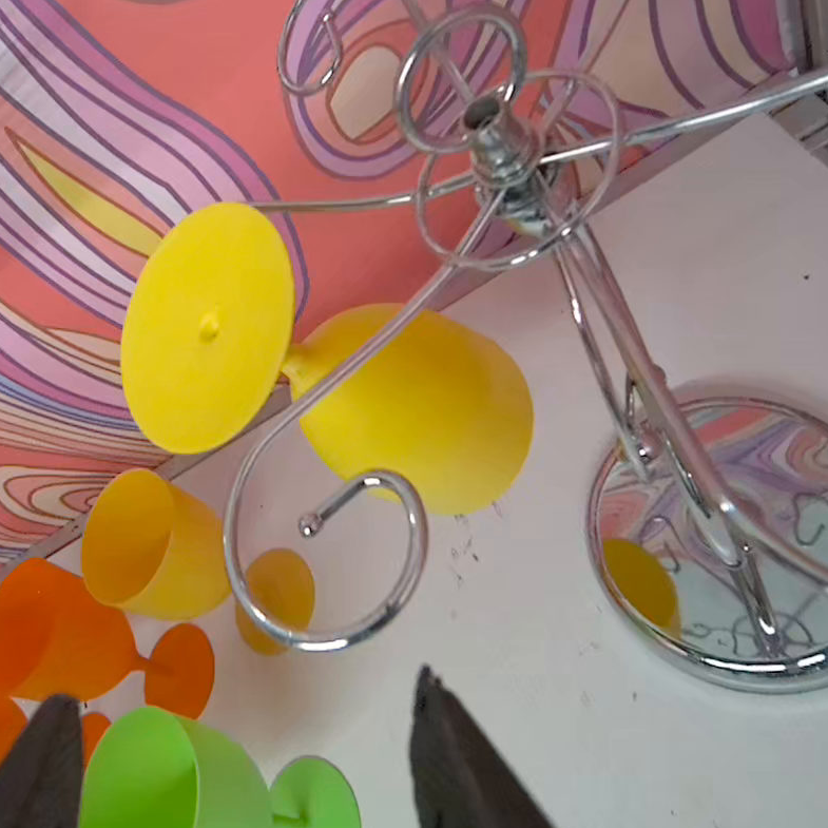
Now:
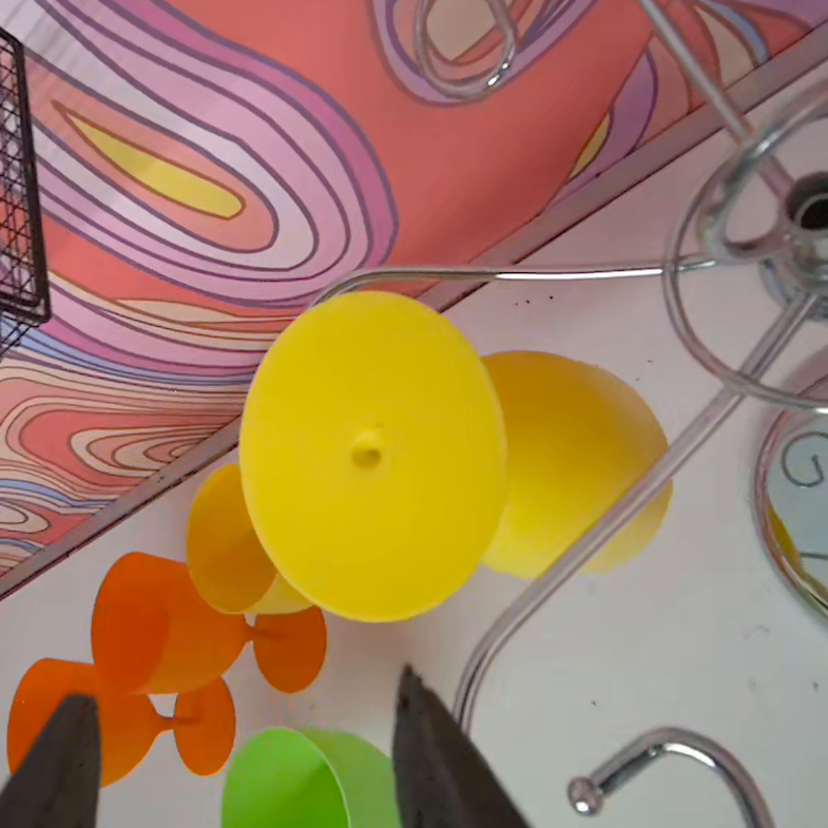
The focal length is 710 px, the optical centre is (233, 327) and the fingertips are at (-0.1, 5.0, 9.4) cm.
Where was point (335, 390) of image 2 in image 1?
[192, 285]
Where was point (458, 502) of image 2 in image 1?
[265, 352]
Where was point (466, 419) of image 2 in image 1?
[275, 291]
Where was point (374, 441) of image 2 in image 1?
[214, 321]
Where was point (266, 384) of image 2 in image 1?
[145, 293]
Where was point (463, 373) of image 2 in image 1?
[276, 259]
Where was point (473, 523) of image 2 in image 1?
[273, 364]
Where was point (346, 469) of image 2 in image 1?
[195, 345]
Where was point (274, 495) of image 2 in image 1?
[146, 374]
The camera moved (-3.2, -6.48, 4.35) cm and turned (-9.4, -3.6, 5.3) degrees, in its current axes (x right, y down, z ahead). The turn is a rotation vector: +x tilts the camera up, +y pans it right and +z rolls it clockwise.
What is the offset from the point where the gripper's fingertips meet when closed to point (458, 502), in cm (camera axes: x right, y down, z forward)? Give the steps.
Same point in image 1: (265, 352)
Lens distortion: small
Corrected for the turn = (265, 352) rotated by (9.4, 3.6, -5.3) degrees = (307, 230)
Disparity in y = 230 - 502 = -272 px
Pixels from centre = 230 - 327 = -97 px
Depth = (focal length · move down - pixels from centre · move ahead) / disparity = (710 · (-6.48) - (-97) · 4.35) / (-272) = (-4600.8 - (-421.95)) / (-272) = -4178.85 / (-272) = 15.4 cm
Right of the camera ≈ 4.9 cm
Down from the camera ≈ 3.6 cm
From the fingertips = (right, down, depth) - fingertips = (4.9, 3.6, 15.4) - (-0.1, 5.0, 9.4) = (5.0, -1.4, 6.0) cm
Between the fingers? no
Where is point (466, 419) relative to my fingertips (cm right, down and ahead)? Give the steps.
Same point in image 1: (275, 291)
Lens distortion: small
Corrected for the turn = (275, 291) rotated by (9.4, 3.6, -5.3) degrees = (312, 166)
Disparity in y = 166 - 419 = -253 px
Pixels from centre = 166 - 327 = -161 px
Depth = (focal length · move down - pixels from centre · move ahead) / disparity = (710 · (-6.48) - (-161) · 4.35) / (-253) = (-4600.8 - (-700.35)) / (-253) = -3900.45 / (-253) = 15.4 cm
Right of the camera = (x - centre x) · depth / focal length = (466 - 233) · 15.4 / 710 = 5.1 cm
Down from the camera = (y - centre y) · depth / focal length = (419 - 327) · 15.4 / 710 = 2.0 cm
From the fingertips = (right, down, depth) - fingertips = (5.1, 2.0, 15.4) - (-0.1, 5.0, 9.4) = (5.2, -3.0, 6.0) cm
Between the fingers? no
